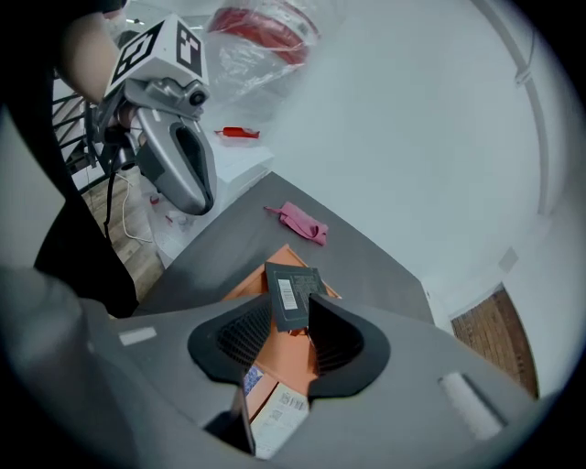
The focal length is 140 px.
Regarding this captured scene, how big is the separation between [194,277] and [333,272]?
0.306 metres

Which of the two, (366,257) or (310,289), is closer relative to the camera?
(310,289)

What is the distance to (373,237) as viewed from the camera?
0.622m

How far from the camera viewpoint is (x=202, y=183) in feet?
0.366

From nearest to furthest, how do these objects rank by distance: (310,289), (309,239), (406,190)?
(310,289) < (309,239) < (406,190)

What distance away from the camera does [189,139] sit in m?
0.110

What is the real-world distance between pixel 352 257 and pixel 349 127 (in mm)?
446

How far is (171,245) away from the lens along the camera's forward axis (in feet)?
1.322

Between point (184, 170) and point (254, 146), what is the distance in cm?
32.1

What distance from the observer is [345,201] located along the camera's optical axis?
1.810 feet

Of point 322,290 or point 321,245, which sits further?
point 321,245

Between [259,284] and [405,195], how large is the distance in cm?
62.9

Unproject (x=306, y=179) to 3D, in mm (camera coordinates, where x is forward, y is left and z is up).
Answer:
(536, -56, 199)

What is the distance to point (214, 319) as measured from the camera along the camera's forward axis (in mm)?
67

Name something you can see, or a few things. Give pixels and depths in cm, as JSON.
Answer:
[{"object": "packet", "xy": [288, 291], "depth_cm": 14.9}]

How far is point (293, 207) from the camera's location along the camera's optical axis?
394mm

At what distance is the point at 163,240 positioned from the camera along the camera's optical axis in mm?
389

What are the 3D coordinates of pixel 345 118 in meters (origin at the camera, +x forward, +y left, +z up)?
(0.375, -0.179, 0.373)
